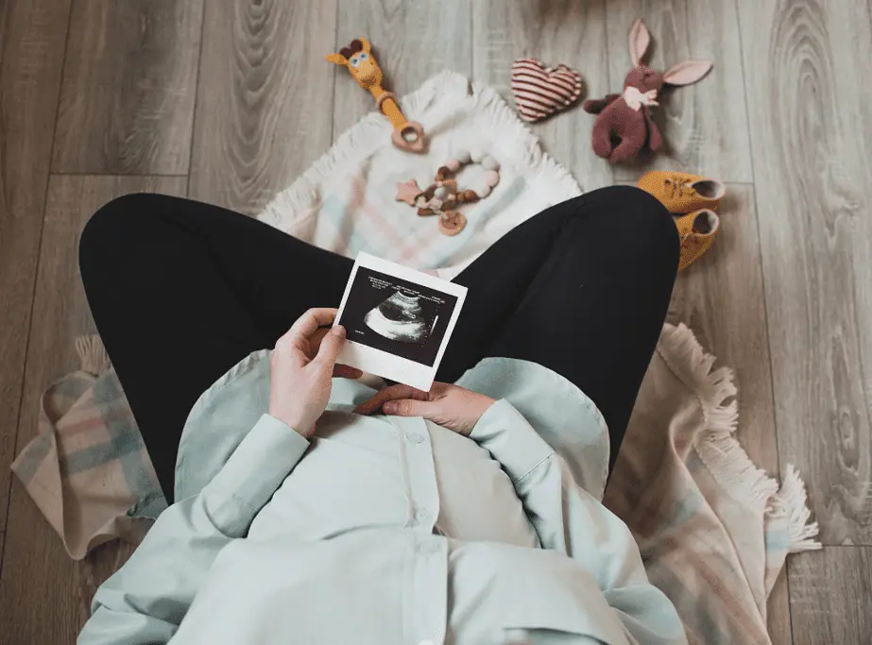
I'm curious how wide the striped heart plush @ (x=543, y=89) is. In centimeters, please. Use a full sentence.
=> The striped heart plush @ (x=543, y=89) measures 8.3 cm across.
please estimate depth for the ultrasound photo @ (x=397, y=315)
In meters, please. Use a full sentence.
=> Looking through the camera, the ultrasound photo @ (x=397, y=315) is about 1.107 m away.
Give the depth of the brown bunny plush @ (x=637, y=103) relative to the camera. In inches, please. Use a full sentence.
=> From the lens, the brown bunny plush @ (x=637, y=103) is about 54.5 in away.
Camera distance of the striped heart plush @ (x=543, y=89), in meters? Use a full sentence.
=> From the lens, the striped heart plush @ (x=543, y=89) is about 1.389 m away.
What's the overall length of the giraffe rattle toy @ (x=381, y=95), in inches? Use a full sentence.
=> Based on the photo, the length of the giraffe rattle toy @ (x=381, y=95) is estimated at 6.1 in.
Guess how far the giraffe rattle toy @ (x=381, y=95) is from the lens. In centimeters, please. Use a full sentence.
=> The distance from the camera to the giraffe rattle toy @ (x=381, y=95) is 139.0 cm.
